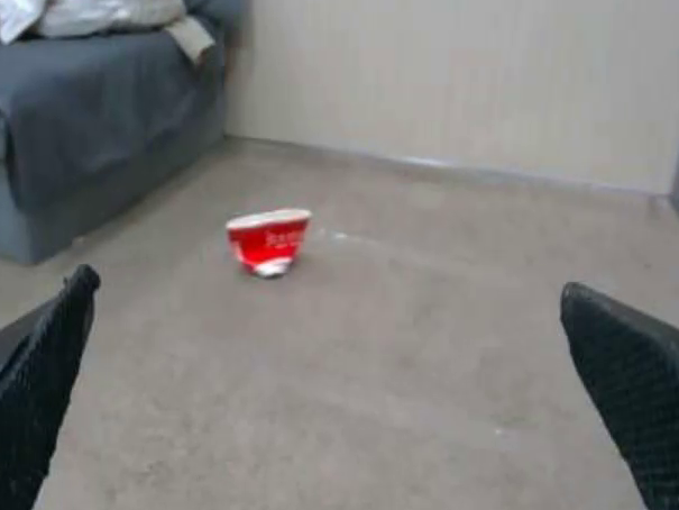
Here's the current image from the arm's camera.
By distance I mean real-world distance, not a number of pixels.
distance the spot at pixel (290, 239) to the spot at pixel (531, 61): 0.7 m.
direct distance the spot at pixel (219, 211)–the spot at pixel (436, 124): 0.6 m.
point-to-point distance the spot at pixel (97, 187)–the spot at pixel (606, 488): 1.0 m.
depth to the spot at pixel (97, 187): 1.2 m.
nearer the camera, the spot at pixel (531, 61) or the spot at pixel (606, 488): The spot at pixel (606, 488).
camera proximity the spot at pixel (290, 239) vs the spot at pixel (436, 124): The spot at pixel (290, 239).
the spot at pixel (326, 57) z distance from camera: 1.5 m.
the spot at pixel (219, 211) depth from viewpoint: 1.2 m.
